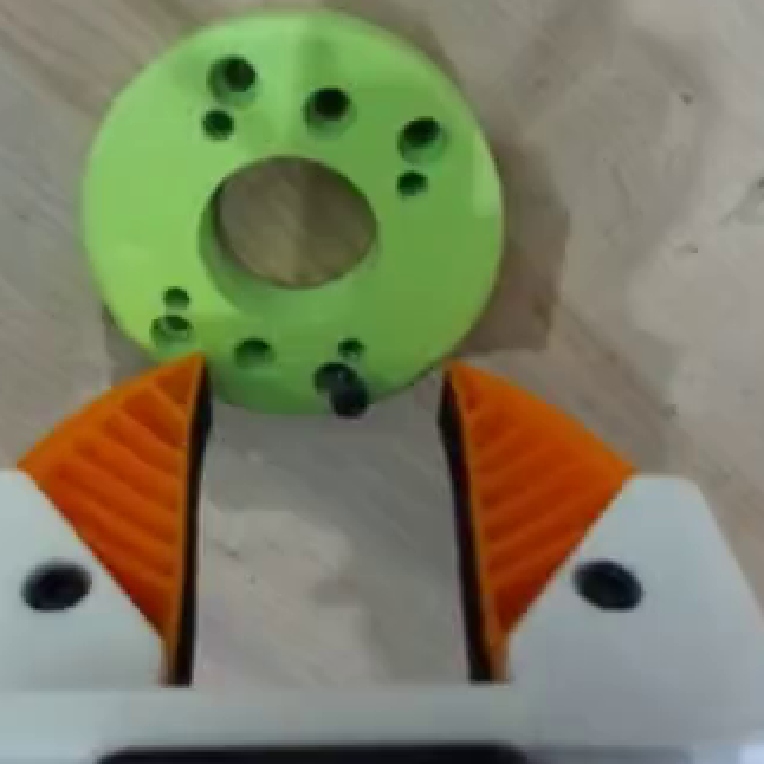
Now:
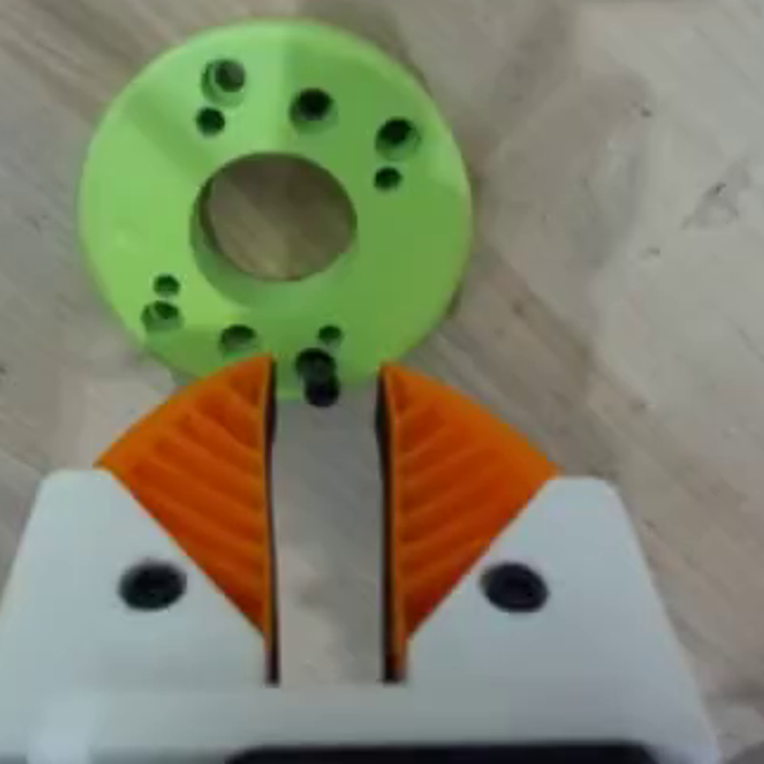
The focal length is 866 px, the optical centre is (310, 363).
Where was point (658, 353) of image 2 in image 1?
[693, 357]
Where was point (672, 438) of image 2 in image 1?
[706, 446]
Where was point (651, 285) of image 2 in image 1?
[687, 285]
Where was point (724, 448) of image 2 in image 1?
[762, 457]
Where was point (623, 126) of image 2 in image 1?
[659, 113]
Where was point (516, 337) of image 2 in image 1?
[538, 339]
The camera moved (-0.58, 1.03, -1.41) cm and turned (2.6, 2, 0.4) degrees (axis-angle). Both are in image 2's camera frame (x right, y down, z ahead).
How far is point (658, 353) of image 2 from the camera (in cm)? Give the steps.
Same point in image 1: (693, 357)
Lens distortion: small
With the camera's turn undone = (693, 357) rotated by (-2.6, -2, -0.4) degrees = (658, 394)
Disparity in y = 394 - 353 = 41 px
Pixels from centre = 394 - 363 = 31 px
Depth = (focal length * move down - pixels from centre * move ahead) / disparity = (866 * 1.03 - 31 * (-1.41)) / 41 = (891.98 - (-43.71)) / 41 = 935.69 / 41 = 22.8 cm
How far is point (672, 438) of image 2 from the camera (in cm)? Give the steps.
Same point in image 1: (706, 446)
Lens distortion: small
With the camera's turn undone = (706, 446) rotated by (-2.6, -2, -0.4) degrees = (673, 482)
Disparity in y = 482 - 438 = 44 px
Pixels from centre = 482 - 363 = 119 px
Depth = (focal length * move down - pixels from centre * move ahead) / disparity = (866 * 1.03 - 119 * (-1.41)) / 44 = (891.98 - (-167.79)) / 44 = 1059.77 / 44 = 24.1 cm
